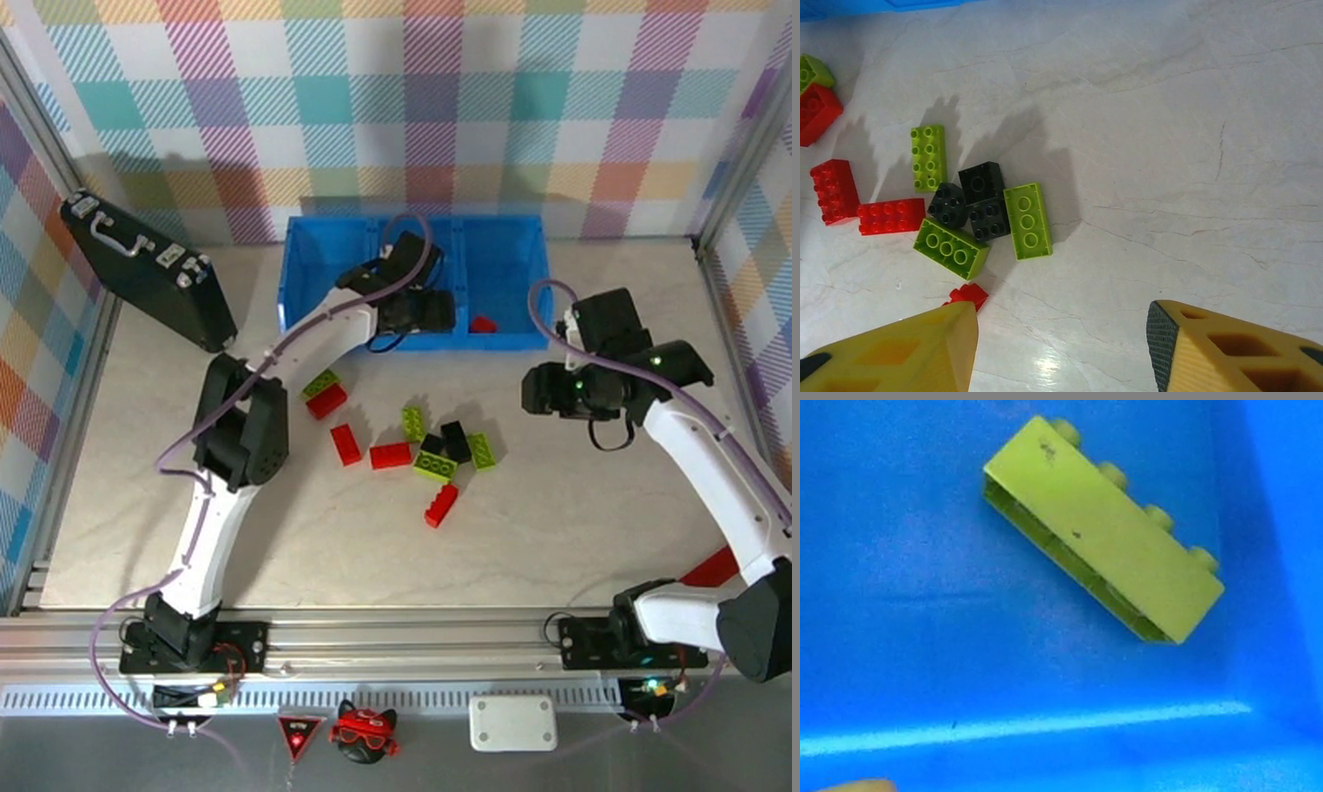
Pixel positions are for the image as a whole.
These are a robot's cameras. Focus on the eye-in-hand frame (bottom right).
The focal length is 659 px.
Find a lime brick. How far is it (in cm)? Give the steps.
Location: (1105, 532)
Endpoints: (1007, 442), (1200, 622)
Size in the image = √((1200 - 1007)² + (622 - 442)²) = 264 px
Real size ≈ 6.4 cm
Distance from the camera = focal length × real size / size in the image = 659 × 6.4 / 264 = 16.0 cm
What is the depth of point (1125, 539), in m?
0.159
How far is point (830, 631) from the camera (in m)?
0.169
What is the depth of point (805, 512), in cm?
17.2
